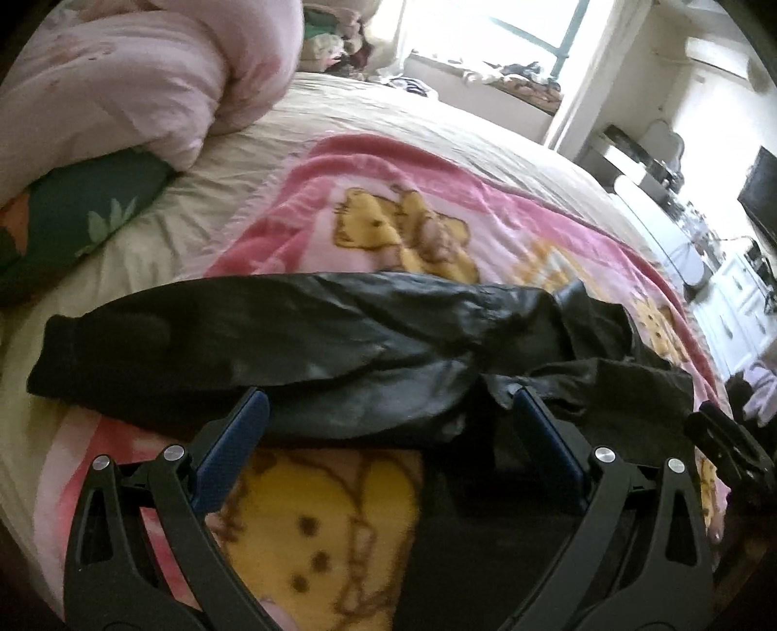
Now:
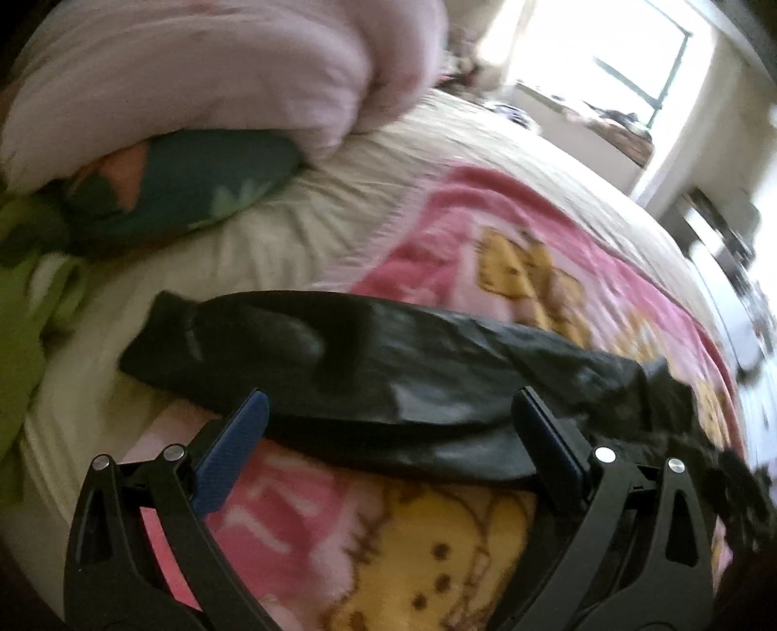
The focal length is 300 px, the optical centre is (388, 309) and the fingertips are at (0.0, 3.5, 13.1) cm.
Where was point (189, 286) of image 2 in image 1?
[76, 307]
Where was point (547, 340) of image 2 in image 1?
[409, 282]
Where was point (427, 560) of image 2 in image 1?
[295, 536]
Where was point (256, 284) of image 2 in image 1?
[127, 291]
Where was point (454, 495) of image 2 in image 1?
[313, 461]
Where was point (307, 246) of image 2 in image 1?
[171, 247]
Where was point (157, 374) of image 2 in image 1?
[53, 388]
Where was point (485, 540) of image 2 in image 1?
[360, 510]
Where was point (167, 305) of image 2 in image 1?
[55, 327]
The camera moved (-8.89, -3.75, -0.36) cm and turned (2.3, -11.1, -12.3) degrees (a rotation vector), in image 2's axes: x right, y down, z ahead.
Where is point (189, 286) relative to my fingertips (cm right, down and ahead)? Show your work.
In image 1: (76, 307)
Lens distortion: too large to triangulate
Depth by eye: about 26.9 cm
Right of the camera: about -21.2 cm
Down from the camera: about -2.5 cm
From the fingertips = (right, down, depth) - fingertips = (-21.2, -2.5, 26.9) - (0.0, 3.5, 13.1) = (-21.2, -6.0, 13.8) cm
Would closing now pinch that exact spot? no
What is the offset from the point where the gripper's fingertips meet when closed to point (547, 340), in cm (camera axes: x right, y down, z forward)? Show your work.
In image 1: (409, 282)
Lens distortion: too large to triangulate
Depth by eye: about 28.6 cm
Right of the camera: about 16.9 cm
Down from the camera: about 3.4 cm
From the fingertips = (right, down, depth) - fingertips = (16.9, 3.4, 28.6) - (0.0, 3.5, 13.1) = (16.9, -0.1, 15.5) cm
Would closing now pinch that exact spot? no
